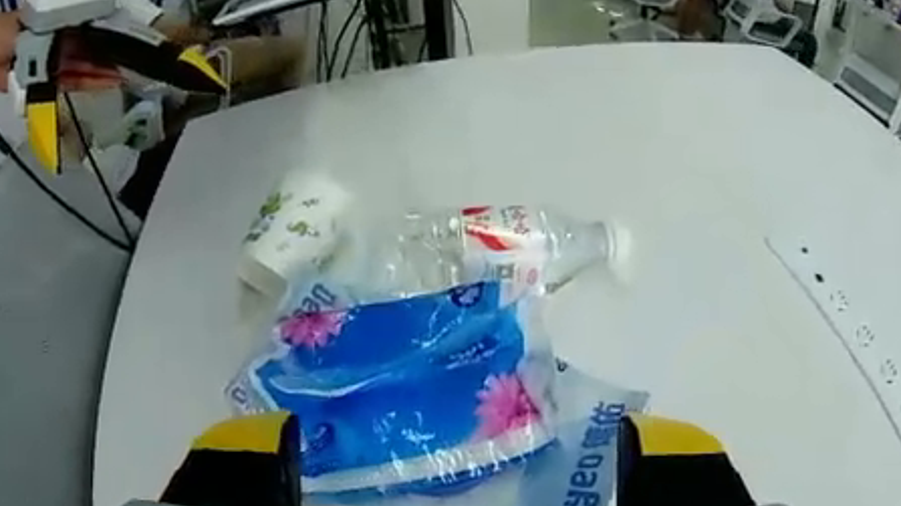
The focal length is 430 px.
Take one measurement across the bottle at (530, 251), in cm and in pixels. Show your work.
Physical span: about 16.9 cm
Endpoints: (373, 251), (629, 251)
Span in the image = 629 - 373 = 256 px
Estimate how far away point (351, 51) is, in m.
1.721
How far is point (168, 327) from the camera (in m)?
0.277
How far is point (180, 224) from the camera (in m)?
0.365
